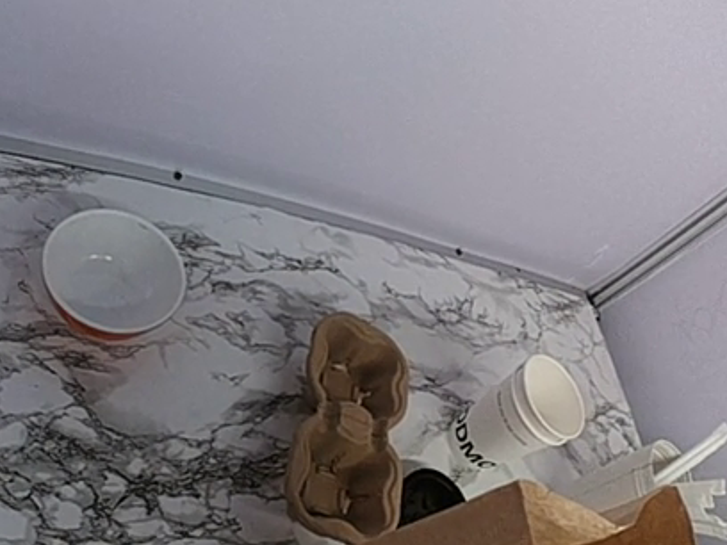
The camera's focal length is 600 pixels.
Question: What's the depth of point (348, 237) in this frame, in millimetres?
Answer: Around 711 mm.

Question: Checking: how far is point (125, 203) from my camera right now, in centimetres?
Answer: About 55.2 cm from the camera.

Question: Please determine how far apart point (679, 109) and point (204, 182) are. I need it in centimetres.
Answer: 59.7 cm or so.

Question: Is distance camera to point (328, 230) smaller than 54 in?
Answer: Yes

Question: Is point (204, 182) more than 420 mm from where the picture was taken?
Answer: Yes

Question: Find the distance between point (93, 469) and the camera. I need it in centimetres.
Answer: About 39.3 cm.

